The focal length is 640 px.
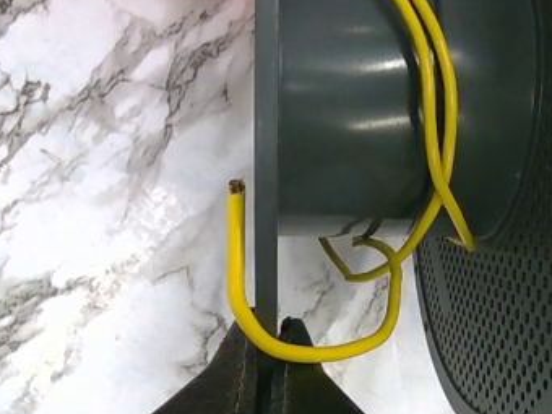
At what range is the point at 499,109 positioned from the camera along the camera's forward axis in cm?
14.3

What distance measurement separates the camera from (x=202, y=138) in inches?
11.82

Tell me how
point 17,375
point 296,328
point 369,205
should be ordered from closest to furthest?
point 296,328 < point 369,205 < point 17,375

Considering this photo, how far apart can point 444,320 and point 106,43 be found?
0.197m

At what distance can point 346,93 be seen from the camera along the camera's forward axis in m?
0.142

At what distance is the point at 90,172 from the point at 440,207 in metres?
0.191

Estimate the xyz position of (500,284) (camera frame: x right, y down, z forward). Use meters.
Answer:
(0.057, 0.020, 0.158)

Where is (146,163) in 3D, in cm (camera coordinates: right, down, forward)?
(-5.9, -2.0, 29.8)

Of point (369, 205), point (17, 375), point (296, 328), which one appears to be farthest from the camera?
point (17, 375)

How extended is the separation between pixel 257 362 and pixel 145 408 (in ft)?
0.680

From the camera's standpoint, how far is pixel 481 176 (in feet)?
0.489

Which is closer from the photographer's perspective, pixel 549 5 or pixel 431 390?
pixel 549 5

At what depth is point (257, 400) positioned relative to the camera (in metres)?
0.098

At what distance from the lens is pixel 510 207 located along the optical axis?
0.500 ft

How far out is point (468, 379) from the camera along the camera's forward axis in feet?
0.579

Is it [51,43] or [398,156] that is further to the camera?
[51,43]

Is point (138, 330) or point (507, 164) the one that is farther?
point (138, 330)

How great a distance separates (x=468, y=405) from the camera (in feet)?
0.576

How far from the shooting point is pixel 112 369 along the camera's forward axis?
0.297m

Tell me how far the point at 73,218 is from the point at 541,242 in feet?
0.718

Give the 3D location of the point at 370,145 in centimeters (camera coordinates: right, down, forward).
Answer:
(2.2, -1.4, 14.6)

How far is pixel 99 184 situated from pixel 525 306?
0.208m
